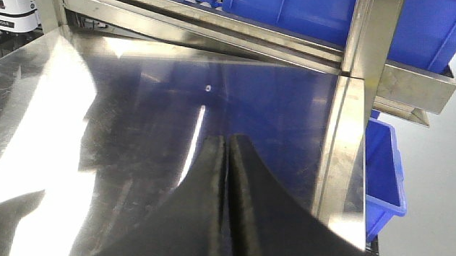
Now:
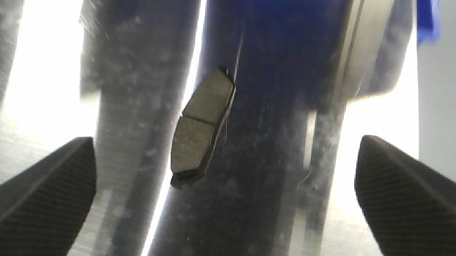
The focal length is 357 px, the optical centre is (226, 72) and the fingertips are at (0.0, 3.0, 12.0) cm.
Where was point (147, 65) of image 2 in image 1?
[149, 158]
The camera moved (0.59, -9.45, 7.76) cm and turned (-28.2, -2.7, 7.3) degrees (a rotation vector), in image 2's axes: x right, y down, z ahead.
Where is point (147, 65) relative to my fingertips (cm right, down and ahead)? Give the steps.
Match in image 1: (149, 158)
Lens distortion: small
With the camera's turn undone = (149, 158) rotated by (28.2, 2.7, -7.3) degrees = (167, -13)
Shift in y = -13 - 65 = -78 px
Pixels from centre = -13 - 72 = -85 px
Depth = (focal length * move down - pixels from centre * move ahead) / shift = (357 * (-9.45) - (-85) * 7.76) / (-78) = (-3373.65 - (-659.6)) / (-78) = -2714.05 / (-78) = 34.8 cm
Right of the camera = (x - centre x) * depth / focal length = (147 - 226) * 34.8 / 357 = -7.7 cm
Down from the camera = (y - centre y) * depth / focal length = (65 - 72) * 34.8 / 357 = -0.7 cm
From the fingertips = (right, down, depth) - fingertips = (-7.7, -0.7, 34.8) - (0.0, 3.0, 12.0) = (-7.7, -3.7, 22.8) cm
Between the fingers? no
